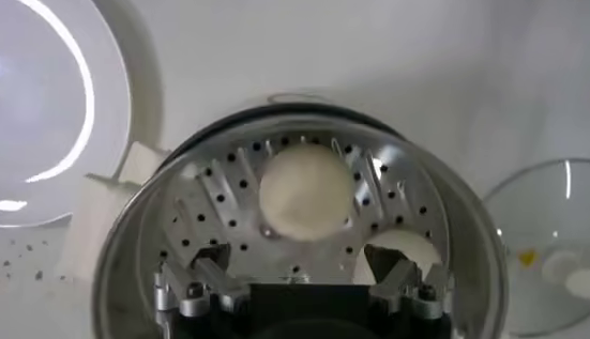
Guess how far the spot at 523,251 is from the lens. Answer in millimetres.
About 490 millimeters.
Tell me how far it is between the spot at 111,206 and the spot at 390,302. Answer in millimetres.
About 190 millimeters.
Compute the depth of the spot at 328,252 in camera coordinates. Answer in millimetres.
About 316 millimeters.
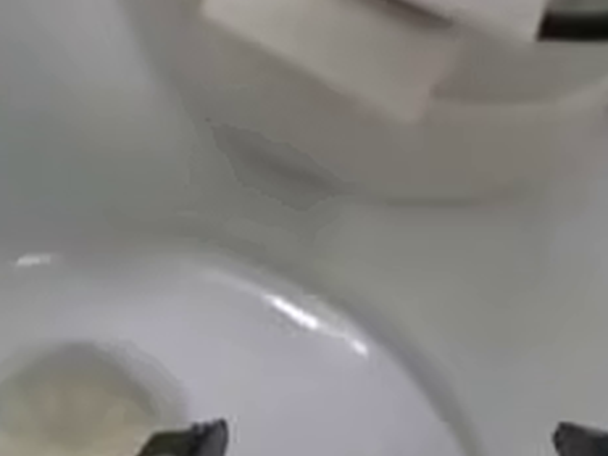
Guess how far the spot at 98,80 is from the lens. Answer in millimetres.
About 419 millimeters.
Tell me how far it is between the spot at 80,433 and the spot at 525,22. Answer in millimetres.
About 225 millimeters.
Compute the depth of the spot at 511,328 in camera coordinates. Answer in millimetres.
About 411 millimeters.
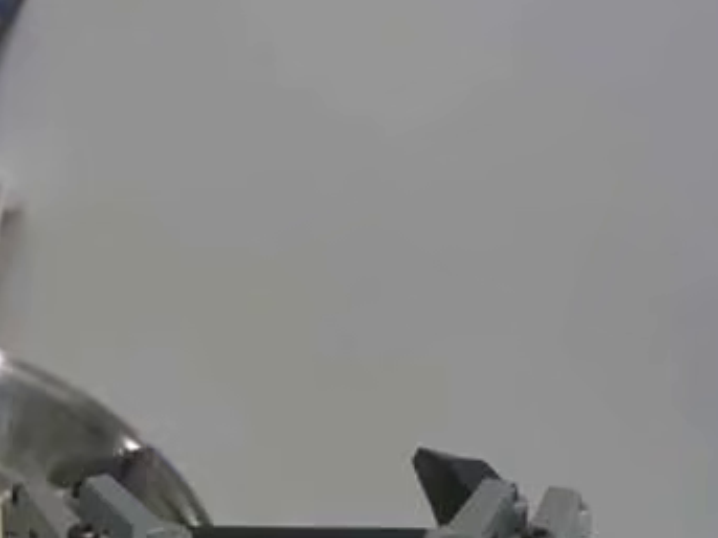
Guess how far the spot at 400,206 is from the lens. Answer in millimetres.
About 559 millimeters.
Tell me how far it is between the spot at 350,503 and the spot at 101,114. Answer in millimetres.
About 556 millimeters.
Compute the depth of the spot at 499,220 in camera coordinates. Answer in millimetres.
About 516 millimeters.
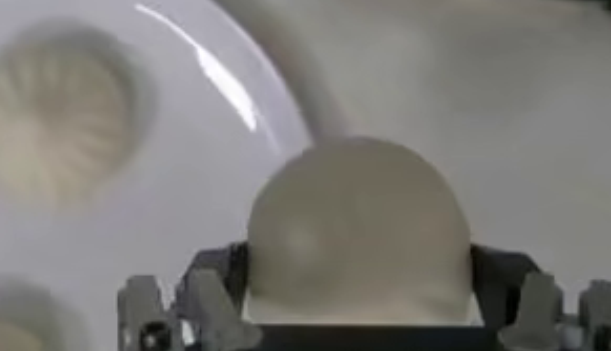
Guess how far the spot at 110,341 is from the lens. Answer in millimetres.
About 391 millimeters.
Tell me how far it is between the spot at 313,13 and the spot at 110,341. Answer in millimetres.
About 218 millimeters.
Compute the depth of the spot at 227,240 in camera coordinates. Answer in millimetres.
About 397 millimeters.
